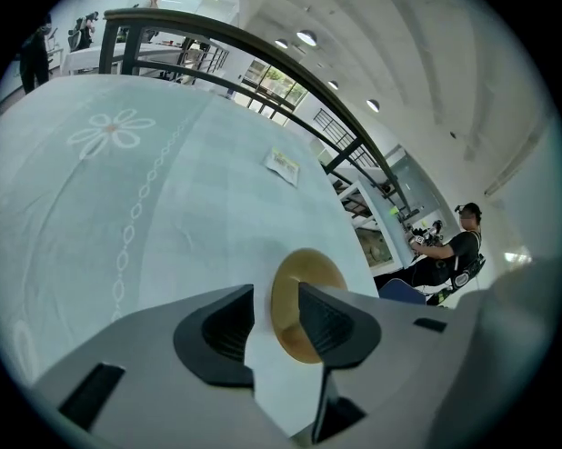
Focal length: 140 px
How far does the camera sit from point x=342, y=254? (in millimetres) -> It's about 279 millimetres away.
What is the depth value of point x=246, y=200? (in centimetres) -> I'd say 19.7 centimetres.
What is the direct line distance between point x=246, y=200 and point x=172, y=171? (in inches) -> It's about 4.4 inches.
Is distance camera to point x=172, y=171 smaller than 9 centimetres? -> no
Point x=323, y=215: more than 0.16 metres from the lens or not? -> yes
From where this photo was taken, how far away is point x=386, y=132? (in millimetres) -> I'd estimate 3454 millimetres.
